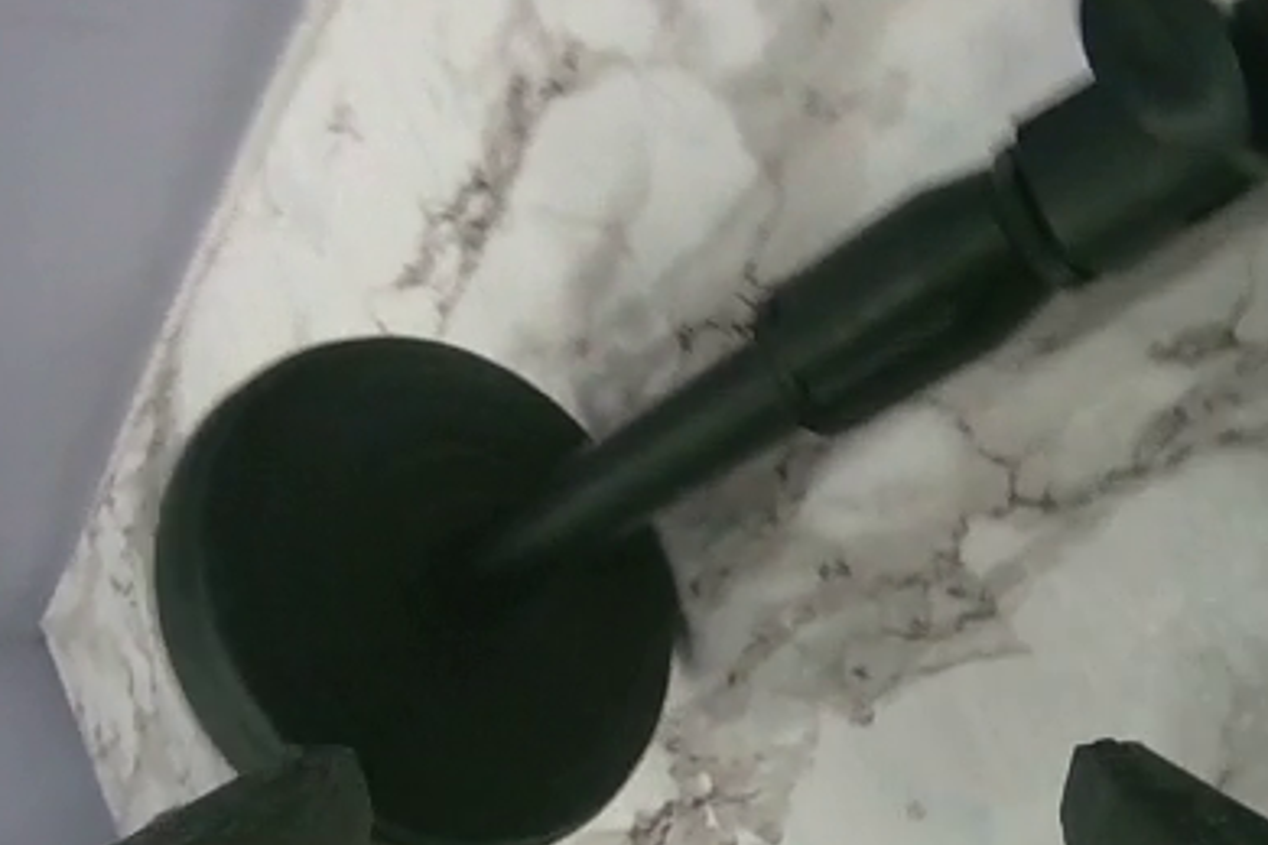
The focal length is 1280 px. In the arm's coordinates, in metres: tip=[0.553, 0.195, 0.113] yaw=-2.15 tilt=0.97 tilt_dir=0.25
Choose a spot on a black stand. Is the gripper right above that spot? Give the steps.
Black stand: at (827, 339)
Spot straight below the gripper: (1138, 618)
Offset right in the picture ≈ -0.019 m
Offset up in the picture ≈ 0.047 m
Picture right, in the arm's axes = (cos(yaw), sin(yaw)) = (cos(-2.15), sin(-2.15)) = (-0.547, -0.837)
Picture up, in the arm's axes = (-sin(yaw), cos(yaw)) = (0.837, -0.547)
Move = offset right × picture right + offset up × picture up = -0.019 × (-0.547, -0.837) + 0.047 × (0.837, -0.547) = (0.050, -0.010) m
New position = tip + move = (0.553, 0.195) + (0.050, -0.010) = (0.603, 0.185) m
Length of the move = √(0.050² + (-0.010)²) = 0.051 m
Lined up (within 0.02 m)? 0.051 ≥ 0.02, so no
